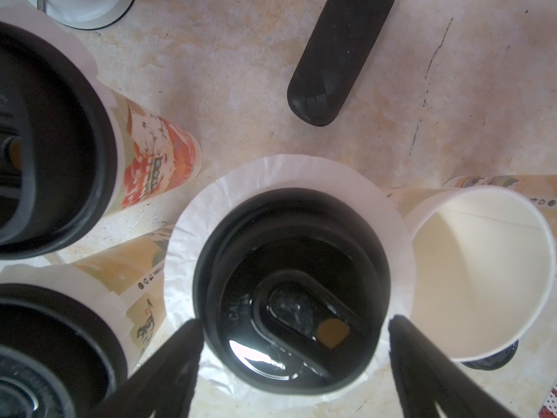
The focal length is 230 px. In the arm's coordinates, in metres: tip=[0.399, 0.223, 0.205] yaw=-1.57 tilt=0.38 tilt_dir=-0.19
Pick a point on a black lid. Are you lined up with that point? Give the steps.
Black lid: pixel (291, 286)
Where the gripper would land: (294, 339)
Gap right in the image ~ -0.002 m
Gap up in the image ~ 0.022 m
Image right, in the arm's axes = (cos(yaw), sin(yaw)) = (cos(-1.57), sin(-1.57)) = (0.001, -1.000)
Image up, in the arm's axes = (-sin(yaw), cos(yaw)) = (1.000, 0.001)
Move = gap right * image right + gap up * image up = -0.002 * (0.001, -1.000) + 0.022 * (1.000, 0.001) = (0.022, 0.002) m
Target = tip + move = (0.399, 0.223) + (0.022, 0.002) = (0.421, 0.225) m
Distance to move = sqrt(0.022**2 + 0.002**2) = 0.022 m
Lined up (within 0.02 m)? 0.022 >= 0.02, so no
